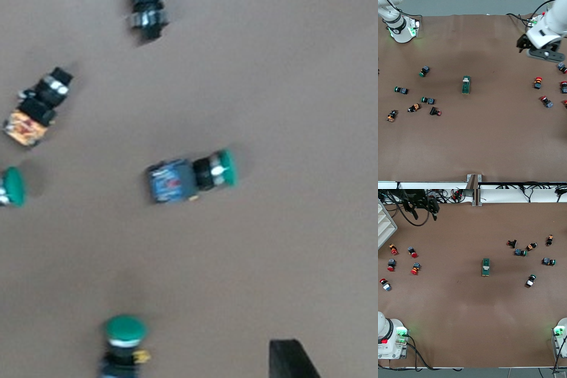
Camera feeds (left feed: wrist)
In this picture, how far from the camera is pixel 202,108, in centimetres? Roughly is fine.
57
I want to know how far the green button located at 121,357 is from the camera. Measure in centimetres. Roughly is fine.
60
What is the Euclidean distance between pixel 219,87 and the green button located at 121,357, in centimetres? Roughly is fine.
28
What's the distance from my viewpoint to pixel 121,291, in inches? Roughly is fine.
24
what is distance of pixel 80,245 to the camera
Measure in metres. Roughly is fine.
0.58
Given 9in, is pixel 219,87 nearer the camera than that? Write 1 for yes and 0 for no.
0
